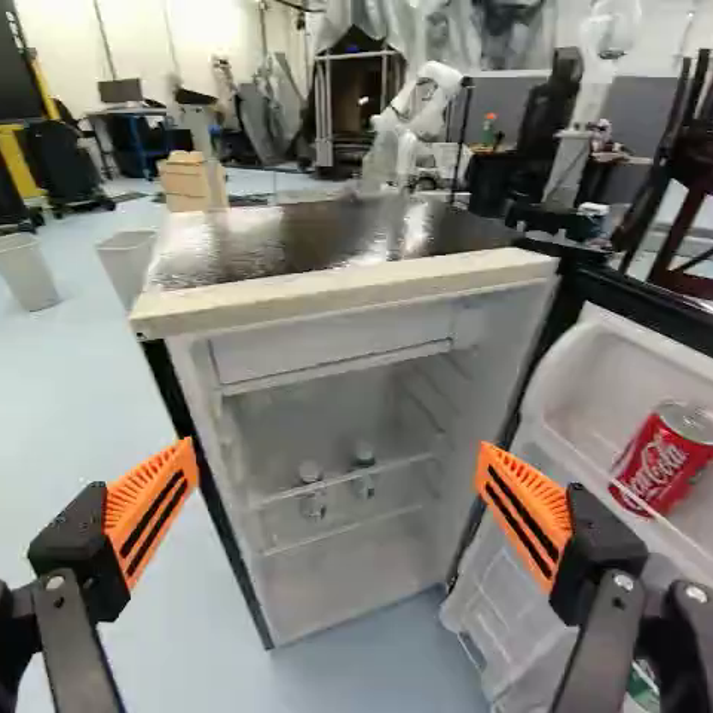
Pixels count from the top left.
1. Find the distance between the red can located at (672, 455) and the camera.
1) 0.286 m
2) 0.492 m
1)
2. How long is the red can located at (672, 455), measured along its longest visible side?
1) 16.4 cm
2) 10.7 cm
2)
